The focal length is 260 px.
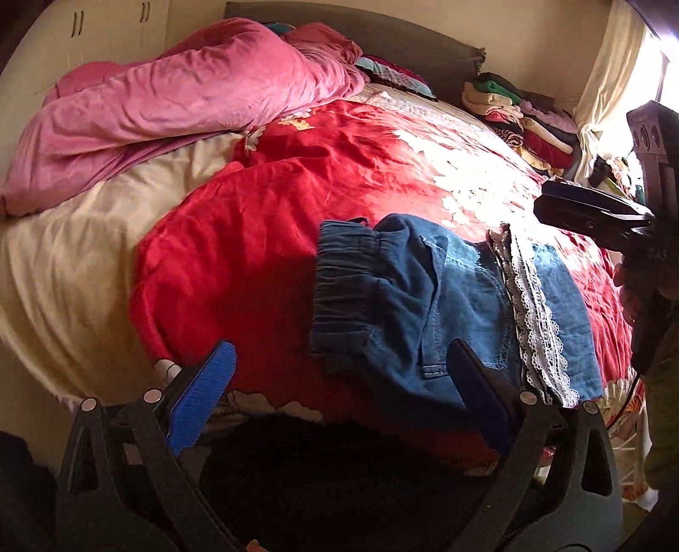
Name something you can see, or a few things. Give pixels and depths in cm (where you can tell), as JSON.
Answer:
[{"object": "crumpled pink duvet", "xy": [178, 105], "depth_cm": 24.5}, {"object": "dark headboard", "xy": [382, 37]}, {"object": "red floral blanket", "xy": [264, 238], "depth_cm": 20.6}]

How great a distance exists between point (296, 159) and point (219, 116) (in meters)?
0.165

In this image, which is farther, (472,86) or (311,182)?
(472,86)

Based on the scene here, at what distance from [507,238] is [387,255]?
168 mm

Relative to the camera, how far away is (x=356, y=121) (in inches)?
19.06

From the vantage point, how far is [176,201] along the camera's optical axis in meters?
0.248

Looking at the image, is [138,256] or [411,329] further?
[138,256]

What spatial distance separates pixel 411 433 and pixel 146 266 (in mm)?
229

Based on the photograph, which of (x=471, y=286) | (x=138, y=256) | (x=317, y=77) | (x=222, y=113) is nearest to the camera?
(x=138, y=256)

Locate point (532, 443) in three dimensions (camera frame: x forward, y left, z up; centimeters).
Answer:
(4.1, -4.9, -4.3)

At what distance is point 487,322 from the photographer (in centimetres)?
18.6

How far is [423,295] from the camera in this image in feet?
0.500

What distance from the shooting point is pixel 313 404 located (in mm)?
150

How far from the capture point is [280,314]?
174 mm

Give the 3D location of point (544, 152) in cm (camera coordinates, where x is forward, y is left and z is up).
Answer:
(130.6, -147.9, 85.6)

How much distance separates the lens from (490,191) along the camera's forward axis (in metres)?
0.386

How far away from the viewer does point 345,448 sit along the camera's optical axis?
0.460 ft

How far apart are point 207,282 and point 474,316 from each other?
202mm
